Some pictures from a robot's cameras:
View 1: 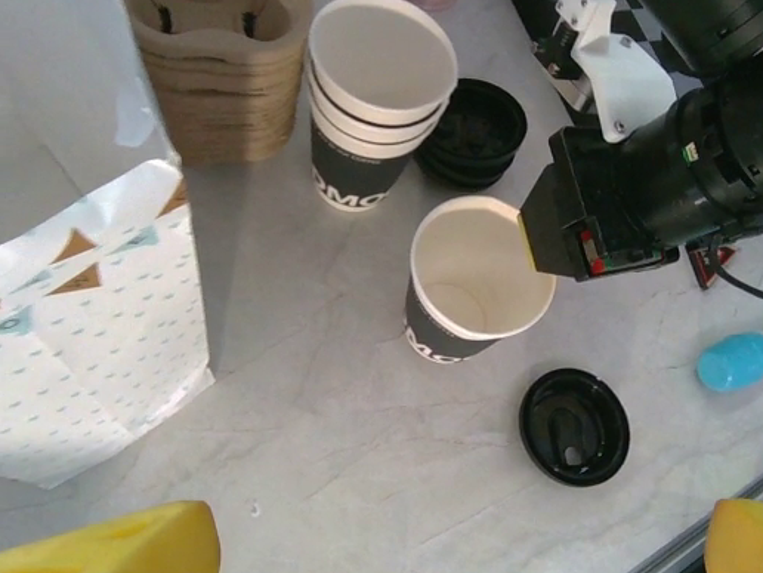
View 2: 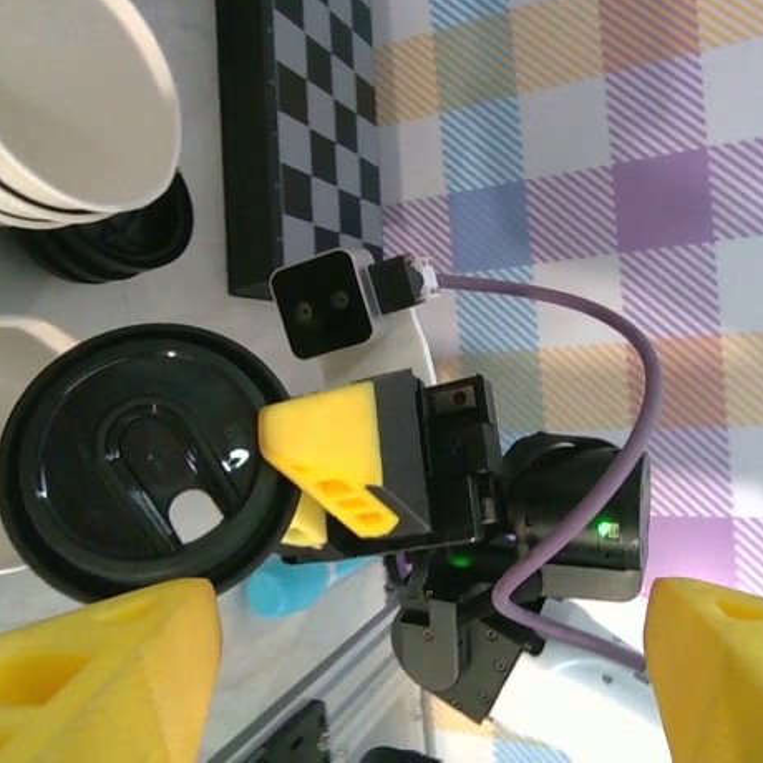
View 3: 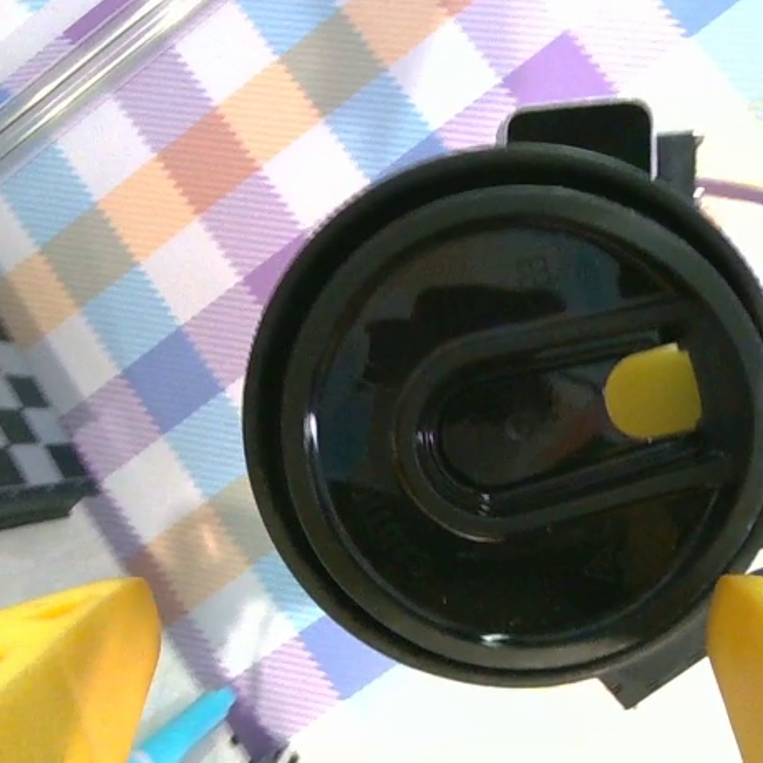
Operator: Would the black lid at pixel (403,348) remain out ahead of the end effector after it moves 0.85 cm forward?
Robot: Yes
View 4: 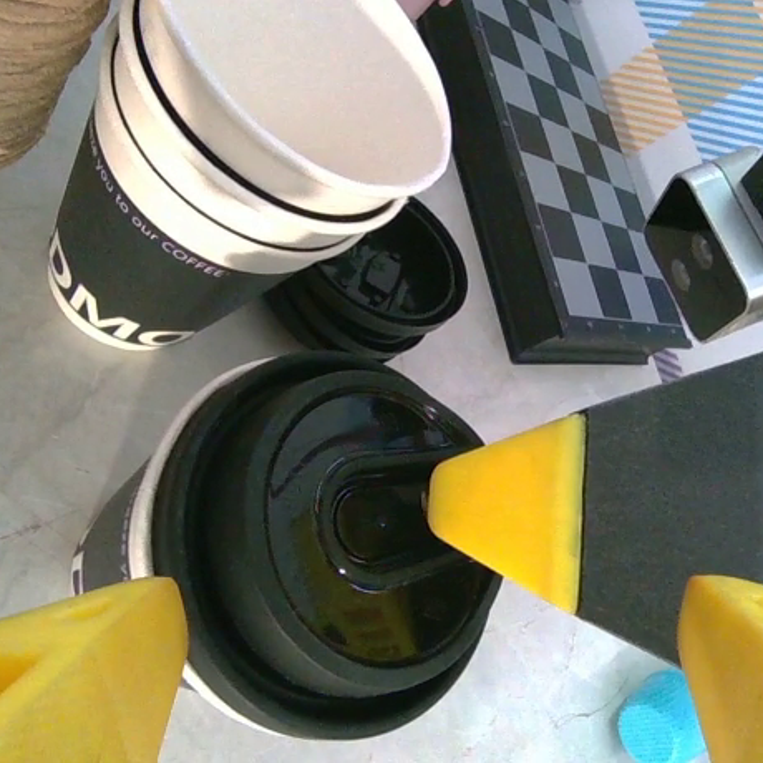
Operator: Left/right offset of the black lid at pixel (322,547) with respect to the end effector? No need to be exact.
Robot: Left: 2 cm
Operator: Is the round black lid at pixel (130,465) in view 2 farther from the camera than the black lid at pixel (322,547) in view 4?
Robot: Yes
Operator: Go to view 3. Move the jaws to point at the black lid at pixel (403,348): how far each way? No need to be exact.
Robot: Left: 0 cm; up: 3 cm
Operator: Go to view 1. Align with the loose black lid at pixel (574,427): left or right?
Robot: Right
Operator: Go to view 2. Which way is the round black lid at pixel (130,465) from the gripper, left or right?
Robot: Left
